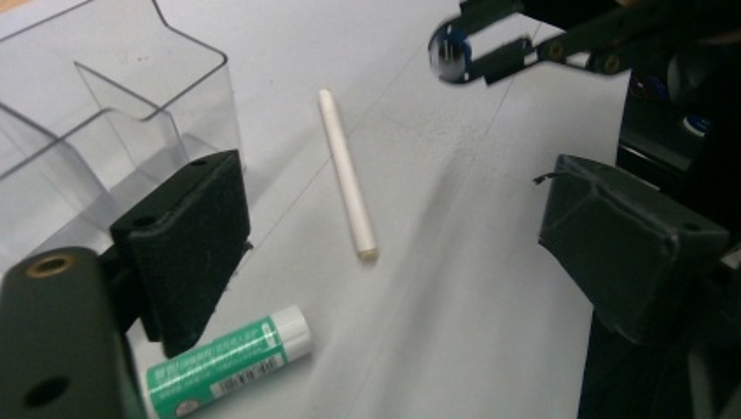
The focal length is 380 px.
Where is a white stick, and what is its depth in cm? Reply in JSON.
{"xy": [366, 247], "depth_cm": 22.7}
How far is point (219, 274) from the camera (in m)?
0.09
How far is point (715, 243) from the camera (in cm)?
6.6
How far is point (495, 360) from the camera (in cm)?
21.2
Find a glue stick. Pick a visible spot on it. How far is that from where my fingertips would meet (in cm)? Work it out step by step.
Where the fingertips would meet: at (387, 193), depth ≈ 10.8 cm
Glue stick: at (194, 379), depth ≈ 16.4 cm
Ahead = object depth − fingertip depth = 16.4 − 10.8 = 5.6 cm
Right of the fingertips ≈ -8.1 cm
Down from the fingertips ≈ 7.9 cm
Straight-line distance = √(ahead² + right² + down²) = √(5.6² + (-8.1)² + 7.9²) = 12.6 cm
